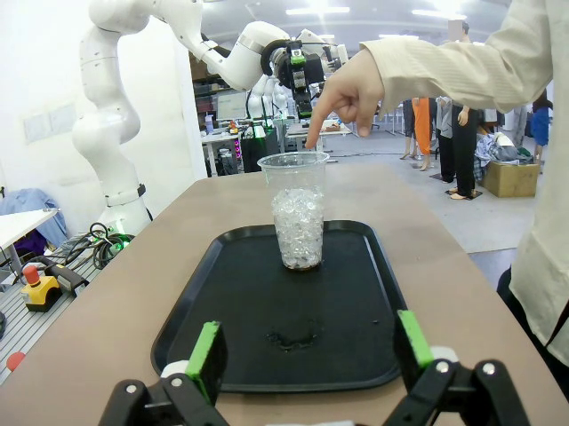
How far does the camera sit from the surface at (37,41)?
158.8 centimetres

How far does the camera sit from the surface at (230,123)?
329.4 centimetres

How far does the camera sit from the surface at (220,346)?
12.8 centimetres

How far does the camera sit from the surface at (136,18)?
65.1 centimetres

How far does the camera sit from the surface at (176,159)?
188.5 centimetres

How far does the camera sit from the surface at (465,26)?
216.7 centimetres

